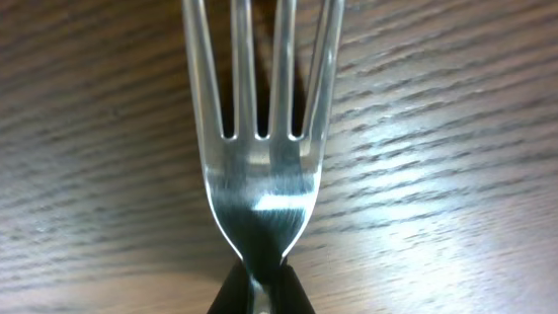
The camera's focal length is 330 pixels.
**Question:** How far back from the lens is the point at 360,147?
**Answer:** 76 mm

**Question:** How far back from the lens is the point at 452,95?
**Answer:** 71 mm

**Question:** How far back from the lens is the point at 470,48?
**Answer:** 65 mm

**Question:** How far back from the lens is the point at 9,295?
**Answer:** 93 mm

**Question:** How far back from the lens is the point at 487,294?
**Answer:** 114 mm

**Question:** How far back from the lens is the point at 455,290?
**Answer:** 110 mm

